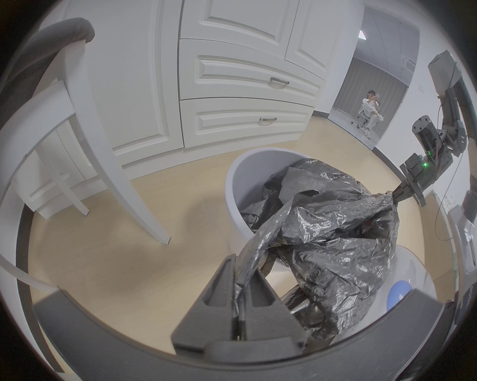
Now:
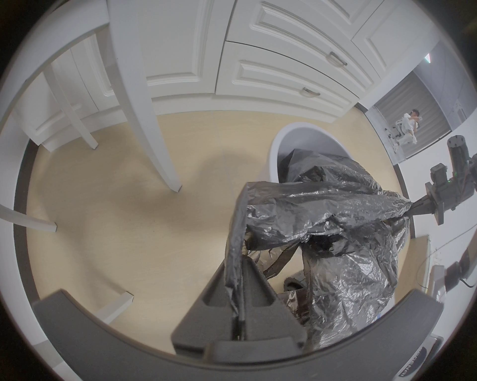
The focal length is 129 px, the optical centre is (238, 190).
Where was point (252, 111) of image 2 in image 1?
[222, 153]
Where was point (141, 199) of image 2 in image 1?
[135, 257]
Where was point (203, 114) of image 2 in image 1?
[179, 168]
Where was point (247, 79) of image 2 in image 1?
[208, 127]
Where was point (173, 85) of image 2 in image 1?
[146, 148]
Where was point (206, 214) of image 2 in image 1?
[199, 259]
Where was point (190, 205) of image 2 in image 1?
[182, 254]
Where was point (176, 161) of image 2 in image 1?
[162, 215]
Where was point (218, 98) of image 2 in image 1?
[189, 150]
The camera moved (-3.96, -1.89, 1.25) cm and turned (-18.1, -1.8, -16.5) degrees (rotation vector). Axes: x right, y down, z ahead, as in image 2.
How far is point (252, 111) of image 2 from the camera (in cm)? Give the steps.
In image 1: (222, 153)
Lens distortion: too large to triangulate
Estimated depth ≈ 50.8 cm
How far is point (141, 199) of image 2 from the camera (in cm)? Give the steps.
In image 1: (135, 257)
Lens distortion: too large to triangulate
Estimated depth ≈ 30.1 cm
